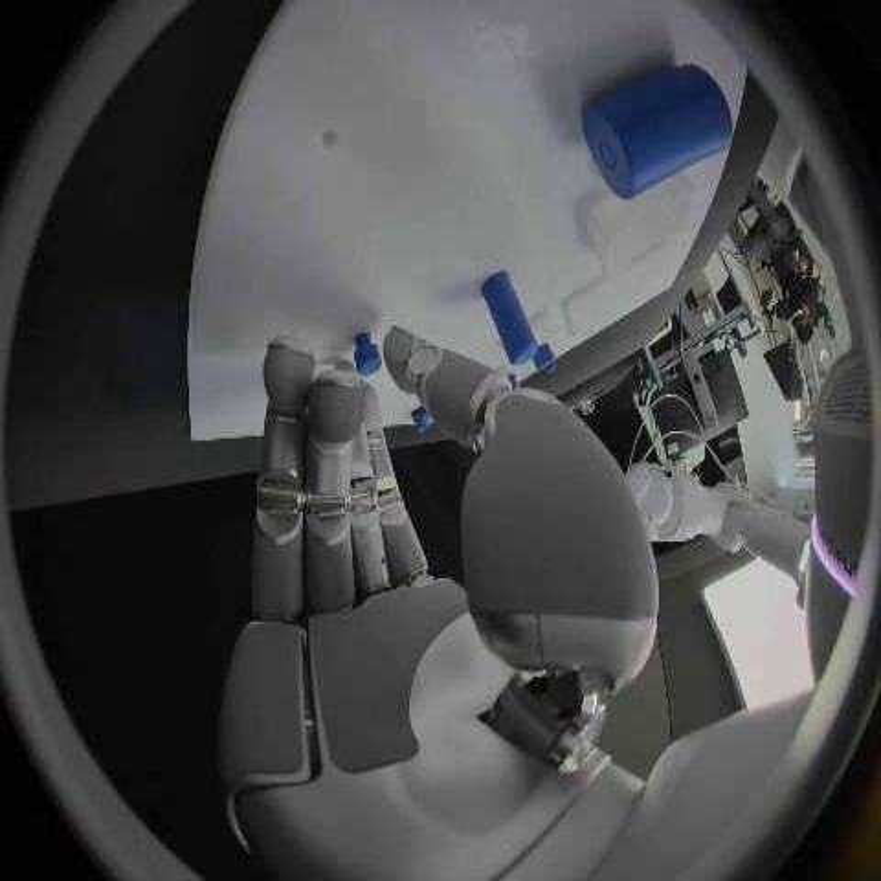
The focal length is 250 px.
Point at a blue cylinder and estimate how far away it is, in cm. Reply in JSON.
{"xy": [514, 331], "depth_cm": 11.2}
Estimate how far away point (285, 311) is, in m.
0.095
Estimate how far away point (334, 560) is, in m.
0.079
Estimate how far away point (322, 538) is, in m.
0.079
